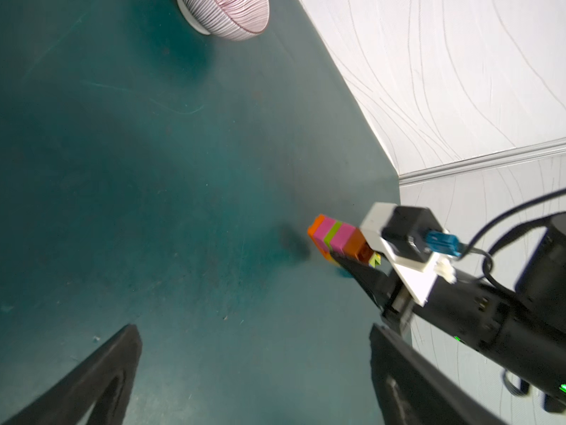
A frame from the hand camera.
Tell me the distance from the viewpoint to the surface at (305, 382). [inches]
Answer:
11.8
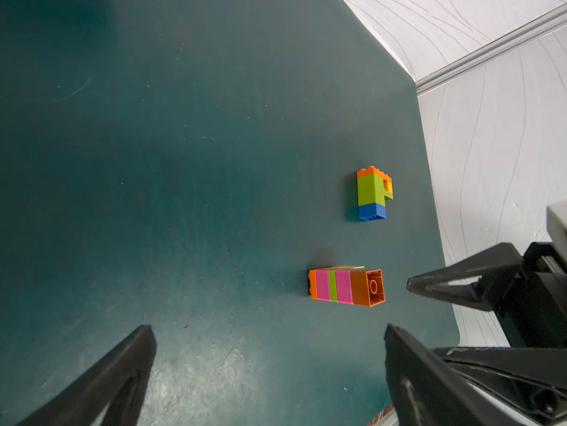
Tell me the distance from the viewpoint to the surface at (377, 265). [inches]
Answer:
16.3
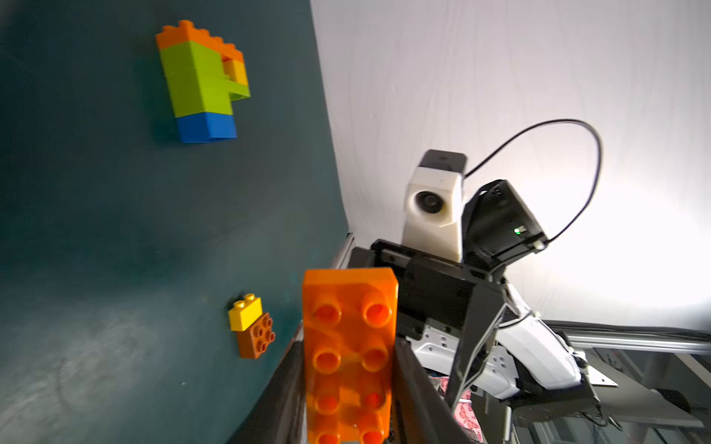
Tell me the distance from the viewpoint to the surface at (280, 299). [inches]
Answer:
13.2
